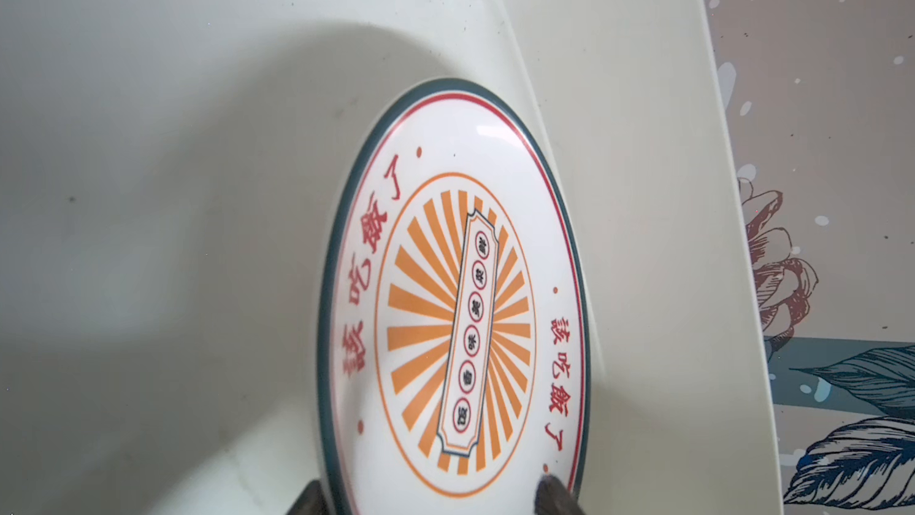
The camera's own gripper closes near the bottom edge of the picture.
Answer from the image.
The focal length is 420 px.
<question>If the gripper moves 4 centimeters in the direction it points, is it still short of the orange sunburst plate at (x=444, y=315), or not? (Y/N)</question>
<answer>Y</answer>
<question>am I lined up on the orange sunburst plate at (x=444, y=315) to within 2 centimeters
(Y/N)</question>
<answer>Y</answer>
